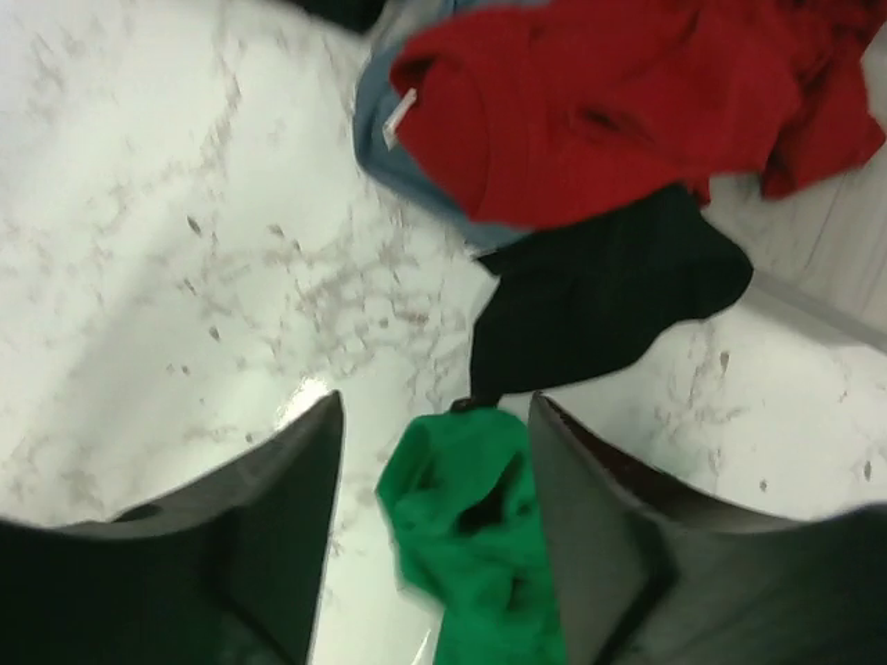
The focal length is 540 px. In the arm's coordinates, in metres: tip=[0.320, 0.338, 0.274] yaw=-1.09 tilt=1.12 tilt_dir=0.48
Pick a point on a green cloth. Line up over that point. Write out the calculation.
Green cloth: at (458, 491)
Going straight down, the gripper lands at: (438, 447)
Offset right in the picture ~ 0.012 m
Offset up in the picture ~ -0.028 m
Picture right, in the arm's axes = (cos(yaw), sin(yaw)) = (cos(-1.09), sin(-1.09)) = (0.462, -0.887)
Picture up, in the arm's axes = (-sin(yaw), cos(yaw)) = (0.887, 0.462)
Move = offset right * picture right + offset up * picture up = 0.012 * (0.462, -0.887) + (-0.028) * (0.887, 0.462) = (-0.019, -0.024) m
Target = tip + move = (0.320, 0.338) + (-0.019, -0.024) = (0.301, 0.314) m
Length of the move = sqrt((-0.019)**2 + (-0.024)**2) = 0.031 m
Lined up before the move (within 0.02 m)? 0.031 >= 0.02, so no
